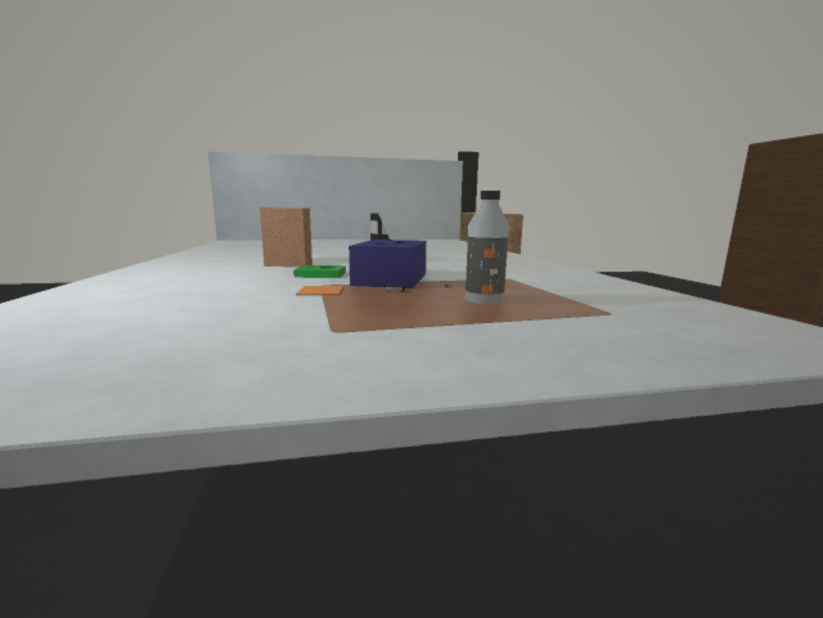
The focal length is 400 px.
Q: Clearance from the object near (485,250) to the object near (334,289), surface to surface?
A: around 20.8 centimetres
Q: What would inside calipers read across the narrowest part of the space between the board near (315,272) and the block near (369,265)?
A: around 4.9 centimetres
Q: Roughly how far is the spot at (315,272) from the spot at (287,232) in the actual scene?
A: around 19.7 centimetres
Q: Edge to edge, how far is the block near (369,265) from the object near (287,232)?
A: around 18.5 centimetres
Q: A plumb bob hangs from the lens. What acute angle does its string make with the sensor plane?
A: around 14°
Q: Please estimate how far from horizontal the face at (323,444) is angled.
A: around 90°
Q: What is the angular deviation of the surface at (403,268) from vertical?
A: around 0°
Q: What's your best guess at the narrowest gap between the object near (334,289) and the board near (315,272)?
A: around 10.4 centimetres
